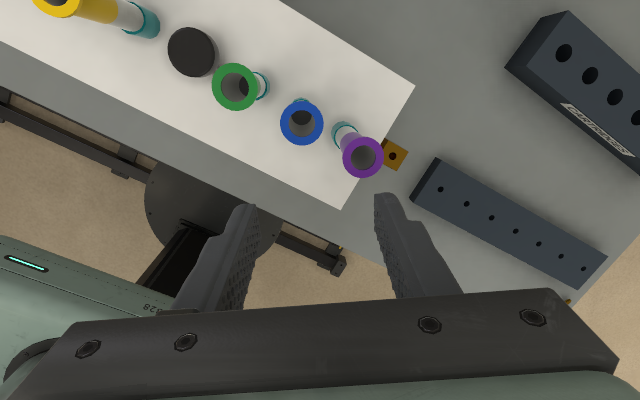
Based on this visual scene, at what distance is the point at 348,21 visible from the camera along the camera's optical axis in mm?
350

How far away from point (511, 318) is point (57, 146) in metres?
1.450

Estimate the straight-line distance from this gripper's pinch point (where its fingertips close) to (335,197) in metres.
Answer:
0.105

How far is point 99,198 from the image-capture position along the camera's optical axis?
3.991 ft

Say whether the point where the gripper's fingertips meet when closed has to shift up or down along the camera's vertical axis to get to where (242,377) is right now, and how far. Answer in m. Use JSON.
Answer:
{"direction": "down", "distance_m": 0.024}

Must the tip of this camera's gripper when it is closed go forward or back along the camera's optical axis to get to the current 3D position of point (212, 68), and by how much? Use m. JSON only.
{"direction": "forward", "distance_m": 0.043}

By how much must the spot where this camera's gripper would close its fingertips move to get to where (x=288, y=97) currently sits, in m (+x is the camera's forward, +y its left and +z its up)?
(0.075, 0.021, 0.082)

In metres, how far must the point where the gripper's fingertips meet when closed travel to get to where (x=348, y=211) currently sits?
0.262

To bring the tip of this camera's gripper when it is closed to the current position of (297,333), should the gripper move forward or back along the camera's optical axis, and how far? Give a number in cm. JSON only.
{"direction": "back", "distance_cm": 9.5}

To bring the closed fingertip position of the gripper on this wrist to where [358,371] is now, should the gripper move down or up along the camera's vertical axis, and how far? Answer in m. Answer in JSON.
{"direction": "down", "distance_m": 0.023}

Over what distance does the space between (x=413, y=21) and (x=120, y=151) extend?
3.691 feet

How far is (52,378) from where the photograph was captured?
0.064m

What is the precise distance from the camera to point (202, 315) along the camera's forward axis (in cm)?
7.6

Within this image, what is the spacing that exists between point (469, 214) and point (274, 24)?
31.8 cm

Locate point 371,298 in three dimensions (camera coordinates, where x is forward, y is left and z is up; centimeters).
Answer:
(143.2, -22.2, -42.5)

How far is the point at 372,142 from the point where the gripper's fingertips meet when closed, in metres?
0.046

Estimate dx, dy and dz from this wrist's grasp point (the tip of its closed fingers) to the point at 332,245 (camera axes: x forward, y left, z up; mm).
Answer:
(1158, -52, -173)

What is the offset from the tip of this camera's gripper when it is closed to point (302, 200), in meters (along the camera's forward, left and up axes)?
(0.251, 0.020, 0.007)

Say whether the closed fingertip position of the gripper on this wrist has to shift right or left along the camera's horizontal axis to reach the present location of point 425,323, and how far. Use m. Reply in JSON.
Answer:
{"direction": "right", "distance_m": 0.023}

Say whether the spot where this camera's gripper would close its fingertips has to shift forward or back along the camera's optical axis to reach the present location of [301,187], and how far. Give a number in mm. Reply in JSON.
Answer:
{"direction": "forward", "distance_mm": 99}
